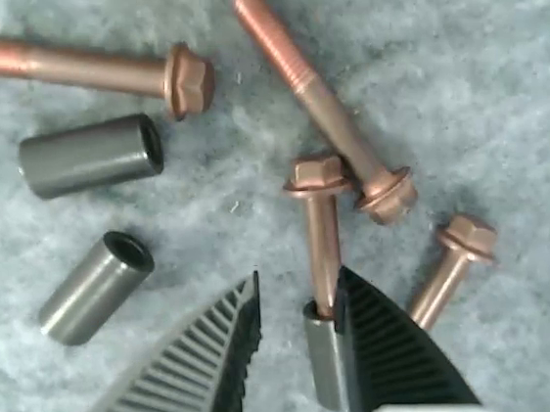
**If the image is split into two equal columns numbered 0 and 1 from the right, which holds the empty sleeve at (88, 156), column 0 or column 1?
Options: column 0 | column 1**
column 1

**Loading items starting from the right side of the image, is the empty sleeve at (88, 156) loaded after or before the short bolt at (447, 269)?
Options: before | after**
after

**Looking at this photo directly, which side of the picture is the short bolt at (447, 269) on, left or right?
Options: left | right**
right

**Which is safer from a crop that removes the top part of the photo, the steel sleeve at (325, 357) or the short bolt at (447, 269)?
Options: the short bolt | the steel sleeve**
the steel sleeve

